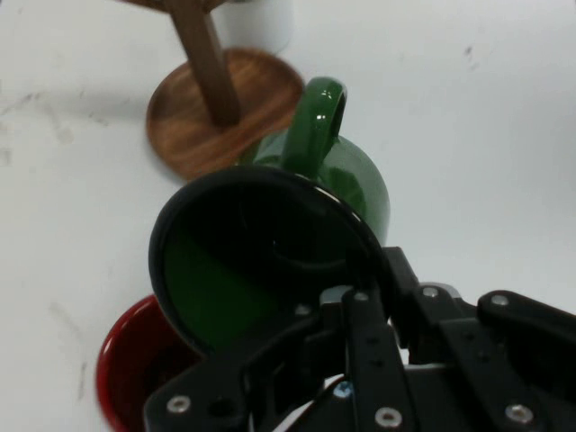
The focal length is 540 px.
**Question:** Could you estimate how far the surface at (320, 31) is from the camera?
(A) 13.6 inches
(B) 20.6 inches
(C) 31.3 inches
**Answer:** B

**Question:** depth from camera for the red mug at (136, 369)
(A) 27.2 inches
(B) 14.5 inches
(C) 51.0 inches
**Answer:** B

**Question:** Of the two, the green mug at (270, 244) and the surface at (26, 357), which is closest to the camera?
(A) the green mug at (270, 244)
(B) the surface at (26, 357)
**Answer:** A

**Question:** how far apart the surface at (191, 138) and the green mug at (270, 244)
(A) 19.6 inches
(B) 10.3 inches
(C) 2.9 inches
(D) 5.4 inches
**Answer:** B

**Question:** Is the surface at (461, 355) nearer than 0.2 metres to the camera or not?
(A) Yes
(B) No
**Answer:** A

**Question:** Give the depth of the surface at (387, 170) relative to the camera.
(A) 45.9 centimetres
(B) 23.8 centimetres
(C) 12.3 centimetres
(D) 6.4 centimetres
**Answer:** A

